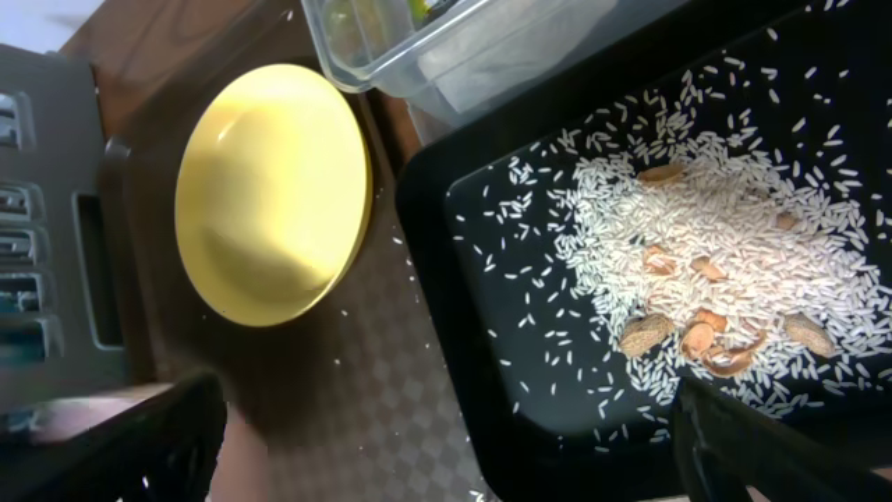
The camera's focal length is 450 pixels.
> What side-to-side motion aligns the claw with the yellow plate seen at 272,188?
Left: 126 mm.
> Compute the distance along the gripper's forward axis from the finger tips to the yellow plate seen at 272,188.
Around 247 mm.
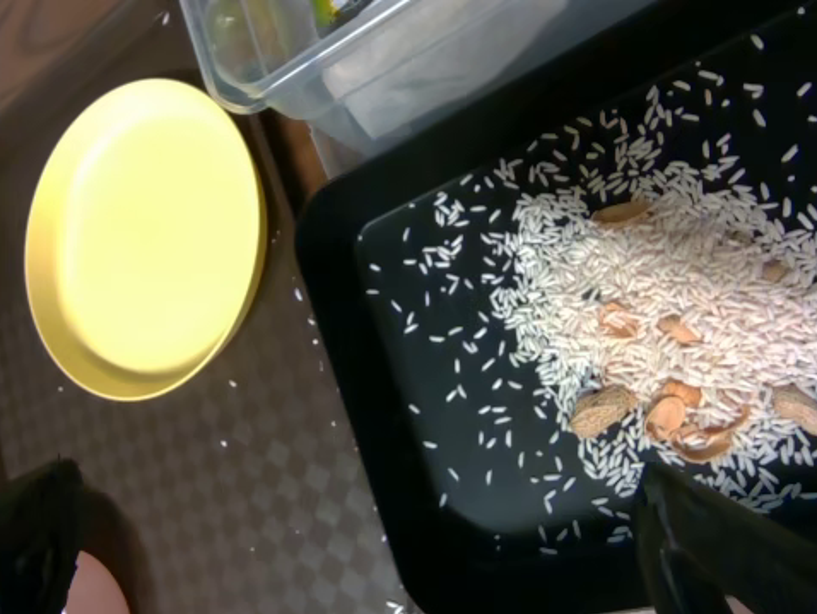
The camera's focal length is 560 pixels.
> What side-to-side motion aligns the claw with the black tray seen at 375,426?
Right: 9 mm.
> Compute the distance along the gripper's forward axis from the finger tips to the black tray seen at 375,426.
Around 131 mm.
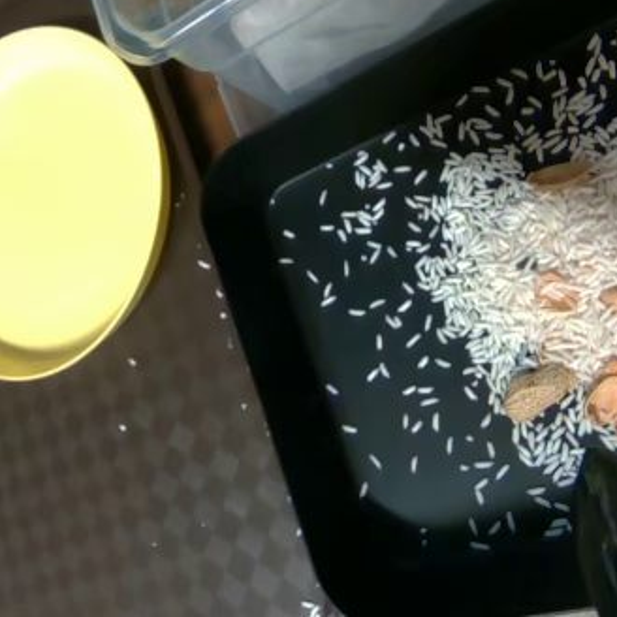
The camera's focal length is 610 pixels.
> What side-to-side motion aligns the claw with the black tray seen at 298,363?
Right: 14 mm.
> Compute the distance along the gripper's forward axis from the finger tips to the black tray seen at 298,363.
Around 146 mm.
